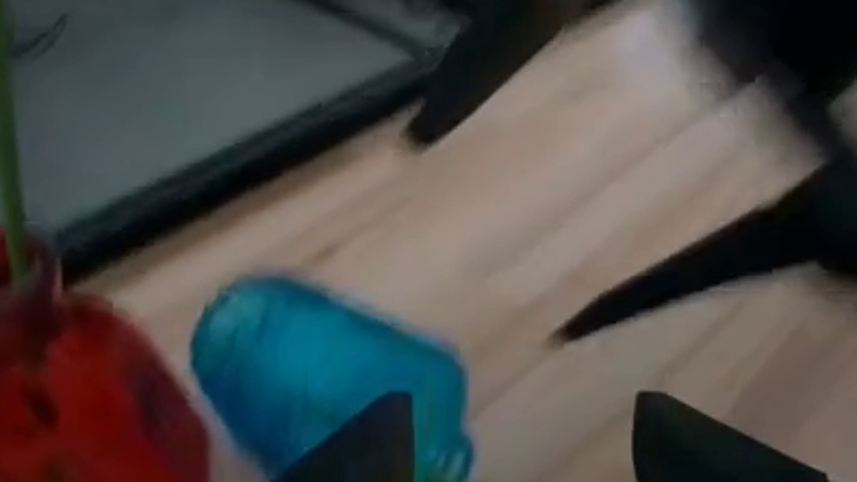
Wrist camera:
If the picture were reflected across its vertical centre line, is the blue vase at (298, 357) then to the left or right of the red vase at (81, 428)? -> left
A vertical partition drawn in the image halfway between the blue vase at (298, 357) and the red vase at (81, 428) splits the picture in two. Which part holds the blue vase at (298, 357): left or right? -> right
